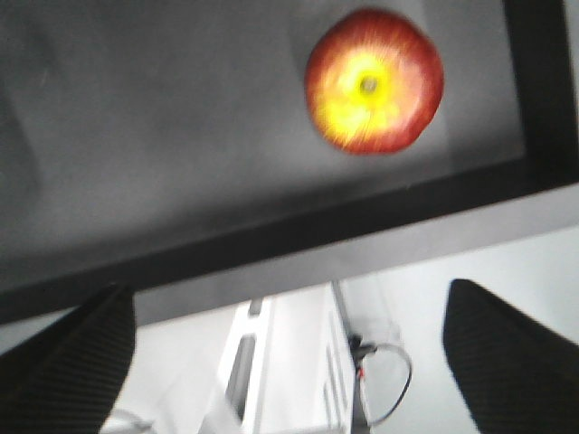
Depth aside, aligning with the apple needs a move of 4cm right and 5cm up.
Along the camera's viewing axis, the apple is 21cm out.
